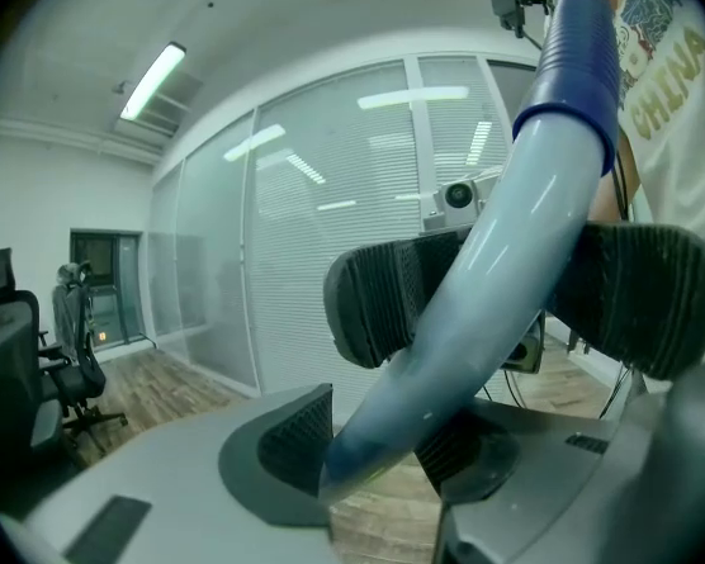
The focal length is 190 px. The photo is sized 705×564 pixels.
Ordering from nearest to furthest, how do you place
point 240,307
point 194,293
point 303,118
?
point 303,118
point 240,307
point 194,293

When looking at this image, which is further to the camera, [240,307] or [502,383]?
[240,307]

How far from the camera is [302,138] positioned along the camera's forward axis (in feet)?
3.59

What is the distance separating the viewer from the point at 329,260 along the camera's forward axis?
107.0cm

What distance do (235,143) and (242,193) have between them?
21.61 inches

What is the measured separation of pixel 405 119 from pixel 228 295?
170.4 cm

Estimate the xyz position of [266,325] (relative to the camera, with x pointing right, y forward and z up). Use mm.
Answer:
(-602, 1270, -297)

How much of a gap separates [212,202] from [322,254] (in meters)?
1.24

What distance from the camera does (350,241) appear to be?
1.02 meters

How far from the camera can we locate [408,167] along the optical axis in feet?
2.91

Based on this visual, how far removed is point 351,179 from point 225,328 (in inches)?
59.60

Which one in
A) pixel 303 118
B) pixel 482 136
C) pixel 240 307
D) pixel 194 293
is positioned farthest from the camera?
pixel 194 293

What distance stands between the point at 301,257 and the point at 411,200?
0.70 meters

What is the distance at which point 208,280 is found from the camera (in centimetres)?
149.4

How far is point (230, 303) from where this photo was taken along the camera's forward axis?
1.40m

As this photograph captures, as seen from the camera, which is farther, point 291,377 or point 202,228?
point 202,228

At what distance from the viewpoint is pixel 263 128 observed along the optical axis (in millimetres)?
1212

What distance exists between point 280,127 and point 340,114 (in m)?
0.47

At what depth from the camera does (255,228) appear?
1252 mm

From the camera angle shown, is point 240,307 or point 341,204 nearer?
point 341,204

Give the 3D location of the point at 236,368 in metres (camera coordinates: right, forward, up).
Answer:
(-1.020, 1.451, -0.738)

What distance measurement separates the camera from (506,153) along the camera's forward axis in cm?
70.7

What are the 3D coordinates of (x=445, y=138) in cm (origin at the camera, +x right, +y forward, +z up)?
(47.4, 80.9, 76.2)
